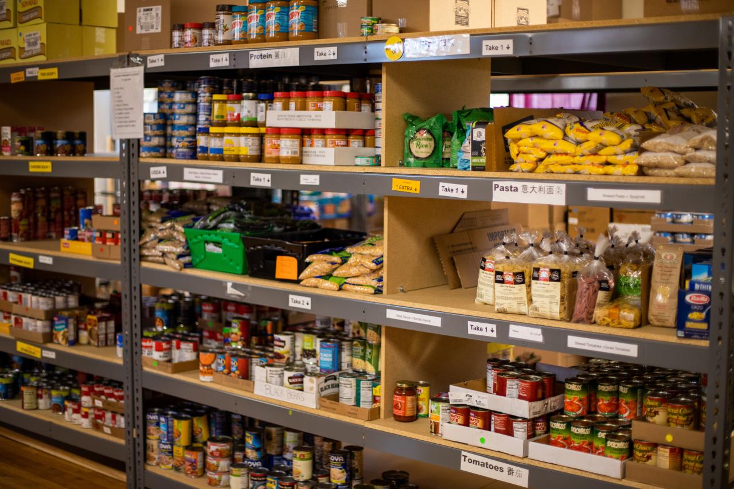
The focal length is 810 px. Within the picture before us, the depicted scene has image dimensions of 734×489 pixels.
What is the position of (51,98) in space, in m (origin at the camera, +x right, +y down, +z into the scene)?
(-2.02, -0.93, 5.18)

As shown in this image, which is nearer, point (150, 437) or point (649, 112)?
point (649, 112)

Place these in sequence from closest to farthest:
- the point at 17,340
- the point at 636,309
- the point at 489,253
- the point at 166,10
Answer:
the point at 636,309, the point at 489,253, the point at 166,10, the point at 17,340

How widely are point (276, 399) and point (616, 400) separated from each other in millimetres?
1402

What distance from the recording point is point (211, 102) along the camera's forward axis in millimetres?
3639

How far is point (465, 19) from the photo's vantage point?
280cm

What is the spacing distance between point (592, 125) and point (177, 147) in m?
2.00

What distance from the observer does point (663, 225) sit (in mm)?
5055

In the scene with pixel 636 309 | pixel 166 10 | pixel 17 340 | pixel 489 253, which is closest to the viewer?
pixel 636 309

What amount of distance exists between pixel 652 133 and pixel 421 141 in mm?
828

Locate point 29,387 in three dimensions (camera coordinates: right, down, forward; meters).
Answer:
(-1.96, 0.83, 4.70)

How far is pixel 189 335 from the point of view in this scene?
4.01 meters

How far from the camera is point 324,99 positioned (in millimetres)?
3184

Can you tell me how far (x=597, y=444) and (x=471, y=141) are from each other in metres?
1.06

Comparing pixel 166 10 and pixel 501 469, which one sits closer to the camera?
pixel 501 469

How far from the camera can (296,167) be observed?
3230mm

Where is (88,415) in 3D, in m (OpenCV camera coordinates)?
(-1.50, 0.92, 4.36)

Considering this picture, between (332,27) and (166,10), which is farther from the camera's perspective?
(166,10)

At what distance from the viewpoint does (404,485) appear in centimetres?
339

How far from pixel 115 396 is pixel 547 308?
101 inches

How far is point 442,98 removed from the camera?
323cm

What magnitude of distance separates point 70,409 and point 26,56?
79.4 inches

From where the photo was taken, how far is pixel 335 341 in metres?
3.37
